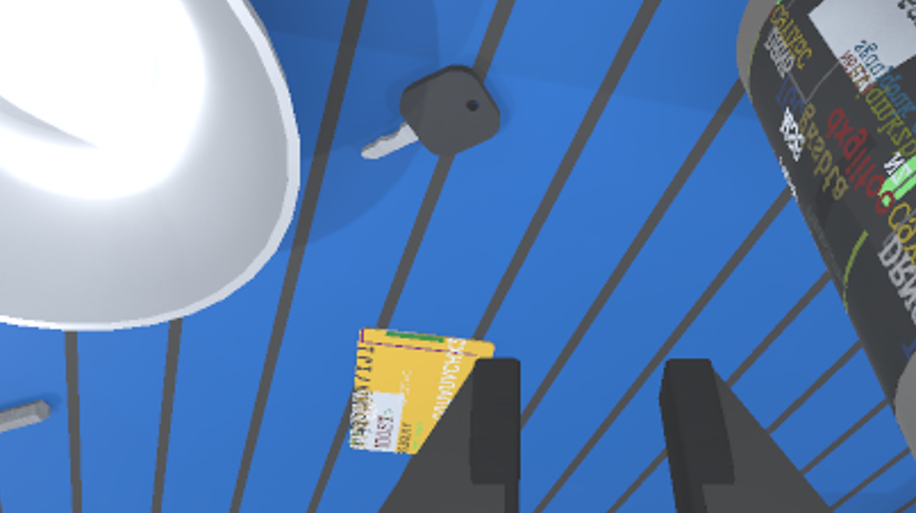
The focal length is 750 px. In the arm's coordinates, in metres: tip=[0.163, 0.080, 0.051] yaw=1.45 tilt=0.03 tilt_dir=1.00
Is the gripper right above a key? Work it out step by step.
Key: at (442, 114)
Spot straight below the gripper: (552, 26)
Gap right in the picture ≈ -0.033 m
Gap up in the picture ≈ -0.026 m
Picture right, in the arm's axes = (cos(yaw), sin(yaw)) = (cos(1.45), sin(1.45)) = (0.121, 0.993)
Picture up, in the arm's axes = (-sin(yaw), cos(yaw)) = (-0.993, 0.121)
Move = gap right * picture right + gap up * picture up = -0.033 * (0.121, 0.993) + (-0.026) * (-0.993, 0.121) = (0.022, -0.036) m
New position = tip + move = (0.163, 0.080) + (0.022, -0.036) = (0.185, 0.044) m
Distance to move = sqrt(0.022^2 + (-0.036)^2) = 0.042 m
Lined up (within 0.02 m)? 0.042 >= 0.02, so no
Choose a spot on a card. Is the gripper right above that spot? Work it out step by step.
Card: at (405, 384)
Spot straight below the gripper: (552, 26)
Gap right in the picture ≈ -0.059 m
Gap up in the picture ≈ -0.161 m
Picture right, in the arm's axes = (cos(yaw), sin(yaw)) = (cos(1.45), sin(1.45)) = (0.121, 0.993)
Picture up, in the arm's axes = (-sin(yaw), cos(yaw)) = (-0.993, 0.121)
Move = gap right * picture right + gap up * picture up = -0.059 * (0.121, 0.993) + (-0.161) * (-0.993, 0.121) = (0.153, -0.078) m
New position = tip + move = (0.163, 0.080) + (0.153, -0.078) = (0.316, 0.002) m
Distance to move = sqrt(0.153^2 + (-0.078)^2) = 0.172 m
Lined up (within 0.02 m)? 0.172 >= 0.02, so no
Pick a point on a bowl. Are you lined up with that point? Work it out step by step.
Bowl: at (98, 94)
Spot straight below the gripper: (552, 26)
Gap right in the picture ≈ -0.131 m
Gap up in the picture ≈ -0.017 m
Picture right, in the arm's axes = (cos(yaw), sin(yaw)) = (cos(1.45), sin(1.45)) = (0.121, 0.993)
Picture up, in the arm's axes = (-sin(yaw), cos(yaw)) = (-0.993, 0.121)
Move = gap right * picture right + gap up * picture up = -0.131 * (0.121, 0.993) + (-0.017) * (-0.993, 0.121) = (0.001, -0.132) m
New position = tip + move = (0.163, 0.080) + (0.001, -0.132) = (0.164, -0.052) m
Distance to move = sqrt(0.001^2 + (-0.132)^2) = 0.132 m
Lined up (within 0.02 m)? 0.132 >= 0.02, so no
